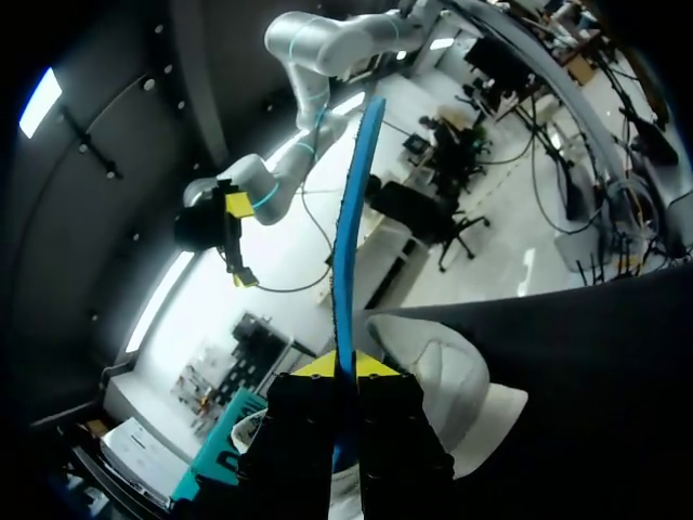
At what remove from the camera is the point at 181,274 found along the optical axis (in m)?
2.659

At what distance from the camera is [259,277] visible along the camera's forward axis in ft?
9.522

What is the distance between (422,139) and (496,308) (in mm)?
4514

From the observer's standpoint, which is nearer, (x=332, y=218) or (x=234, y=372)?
(x=234, y=372)

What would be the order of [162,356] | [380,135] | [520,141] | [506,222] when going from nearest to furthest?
1. [506,222]
2. [520,141]
3. [162,356]
4. [380,135]

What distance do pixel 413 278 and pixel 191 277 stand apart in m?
2.994

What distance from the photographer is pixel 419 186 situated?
3297 mm

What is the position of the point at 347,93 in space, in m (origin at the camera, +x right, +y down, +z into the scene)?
(-0.004, -3.197, 3.376)

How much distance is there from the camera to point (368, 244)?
3.310 metres

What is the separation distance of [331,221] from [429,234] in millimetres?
1664

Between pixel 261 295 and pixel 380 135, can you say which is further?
pixel 380 135

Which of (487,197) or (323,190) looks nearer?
(487,197)

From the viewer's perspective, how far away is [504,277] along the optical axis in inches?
48.01

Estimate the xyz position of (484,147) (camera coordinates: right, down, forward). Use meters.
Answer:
(2.250, -1.935, 2.894)

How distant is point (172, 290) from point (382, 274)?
124.00 inches

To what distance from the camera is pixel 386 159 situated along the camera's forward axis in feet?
12.120

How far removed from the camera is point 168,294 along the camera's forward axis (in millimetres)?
2556

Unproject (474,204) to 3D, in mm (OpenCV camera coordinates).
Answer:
(1470, -711, 2282)

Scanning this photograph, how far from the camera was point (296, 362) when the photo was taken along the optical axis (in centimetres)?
281.5

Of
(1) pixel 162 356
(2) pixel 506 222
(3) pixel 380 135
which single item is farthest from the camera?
(3) pixel 380 135

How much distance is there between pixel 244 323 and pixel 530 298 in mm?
2709

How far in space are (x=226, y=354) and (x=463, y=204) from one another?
351.4 centimetres

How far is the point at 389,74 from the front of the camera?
363.3 cm
